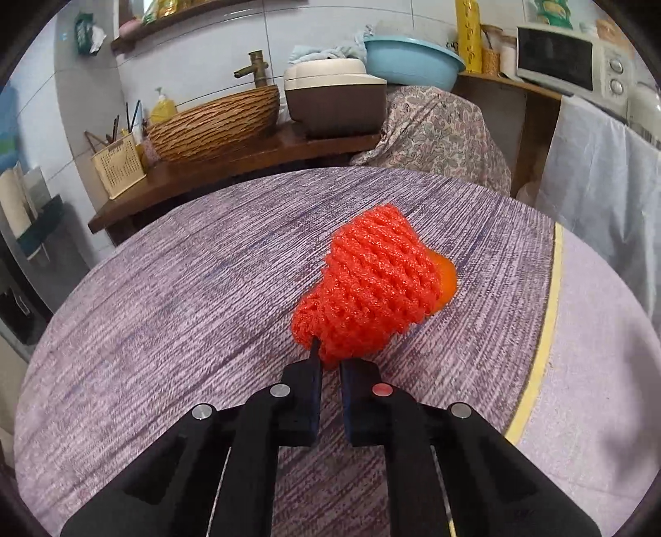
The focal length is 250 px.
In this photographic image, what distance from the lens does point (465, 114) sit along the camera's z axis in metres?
0.510

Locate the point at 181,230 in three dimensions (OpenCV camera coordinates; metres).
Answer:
(-0.181, -0.056, 0.265)

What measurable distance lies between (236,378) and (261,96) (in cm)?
59.5

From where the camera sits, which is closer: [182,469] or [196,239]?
[182,469]

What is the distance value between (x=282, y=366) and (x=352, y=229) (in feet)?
0.293

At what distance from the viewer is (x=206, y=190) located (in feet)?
1.666

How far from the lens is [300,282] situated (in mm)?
190

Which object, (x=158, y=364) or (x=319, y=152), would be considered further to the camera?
(x=319, y=152)

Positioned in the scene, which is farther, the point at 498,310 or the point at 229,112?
the point at 229,112

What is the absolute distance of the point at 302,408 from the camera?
7.5 cm

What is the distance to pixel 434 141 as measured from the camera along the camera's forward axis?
0.540 m

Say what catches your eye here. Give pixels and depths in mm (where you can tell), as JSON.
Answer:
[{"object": "orange", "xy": [446, 285]}, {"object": "brown pot", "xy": [334, 99], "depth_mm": 426}, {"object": "woven basket", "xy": [215, 124], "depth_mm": 437}, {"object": "patterned cloth-covered mound", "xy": [438, 136], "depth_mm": 535}, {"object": "purple tablecloth", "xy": [165, 331], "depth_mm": 164}, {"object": "red foam fruit net", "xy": [372, 285]}]

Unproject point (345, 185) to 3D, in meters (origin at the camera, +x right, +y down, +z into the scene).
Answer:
(0.017, -0.114, 0.301)

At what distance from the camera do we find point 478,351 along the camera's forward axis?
137mm

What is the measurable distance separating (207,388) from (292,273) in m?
0.107

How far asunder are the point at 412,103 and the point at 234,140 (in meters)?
0.436

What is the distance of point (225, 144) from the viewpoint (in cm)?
49.1

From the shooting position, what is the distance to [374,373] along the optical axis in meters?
0.091
